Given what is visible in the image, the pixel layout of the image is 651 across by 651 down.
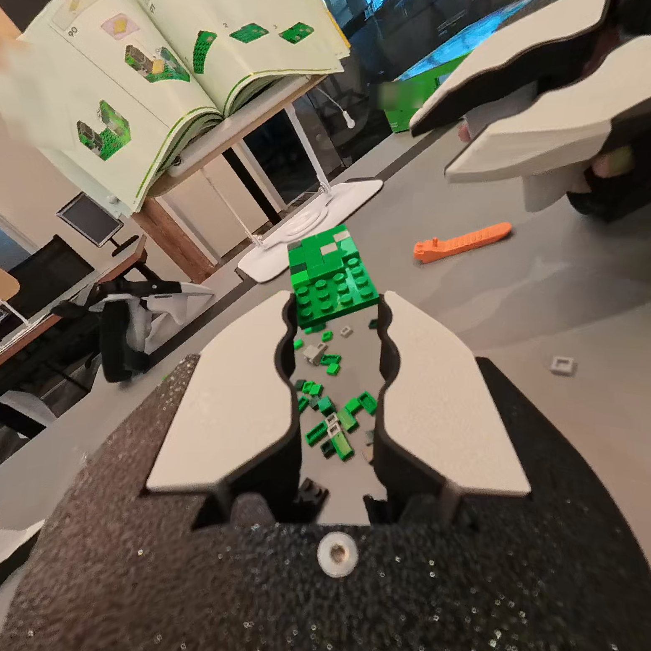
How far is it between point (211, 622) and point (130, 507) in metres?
0.03

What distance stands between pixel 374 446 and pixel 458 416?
0.066 feet

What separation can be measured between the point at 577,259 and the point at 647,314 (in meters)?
0.06

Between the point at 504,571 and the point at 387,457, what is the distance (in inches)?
1.10

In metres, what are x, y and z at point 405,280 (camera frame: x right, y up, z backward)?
(0.067, 0.037, -0.276)

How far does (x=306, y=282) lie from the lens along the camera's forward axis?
0.474ft

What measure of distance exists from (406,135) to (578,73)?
48.6 centimetres

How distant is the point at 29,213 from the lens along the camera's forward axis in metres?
3.05

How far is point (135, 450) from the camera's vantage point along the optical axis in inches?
2.74

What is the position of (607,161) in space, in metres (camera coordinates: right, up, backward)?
(0.118, 0.069, -0.136)

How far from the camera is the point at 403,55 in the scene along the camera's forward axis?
3.54 m

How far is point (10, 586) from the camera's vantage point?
319 millimetres

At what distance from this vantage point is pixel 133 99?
34.2 centimetres

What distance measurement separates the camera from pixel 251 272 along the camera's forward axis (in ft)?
1.60

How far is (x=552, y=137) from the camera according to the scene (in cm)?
12.2

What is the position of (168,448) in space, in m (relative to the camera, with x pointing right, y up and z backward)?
(-0.032, -0.025, -0.070)

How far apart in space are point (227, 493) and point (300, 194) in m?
4.15

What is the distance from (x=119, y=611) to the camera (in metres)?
0.04
